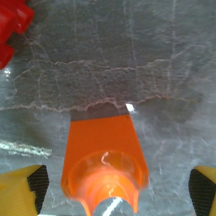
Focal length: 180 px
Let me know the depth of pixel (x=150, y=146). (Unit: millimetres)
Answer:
I'd say 108 millimetres.
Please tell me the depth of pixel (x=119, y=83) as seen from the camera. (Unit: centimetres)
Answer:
8.5 centimetres from the camera.
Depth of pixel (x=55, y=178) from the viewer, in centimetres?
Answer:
Somewhere near 11.5 centimetres.
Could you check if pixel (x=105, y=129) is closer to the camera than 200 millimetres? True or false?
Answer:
true
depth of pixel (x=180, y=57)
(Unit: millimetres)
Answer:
The depth is 80 millimetres.
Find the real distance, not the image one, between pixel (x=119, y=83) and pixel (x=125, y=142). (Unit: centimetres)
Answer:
Approximately 2.8 centimetres.
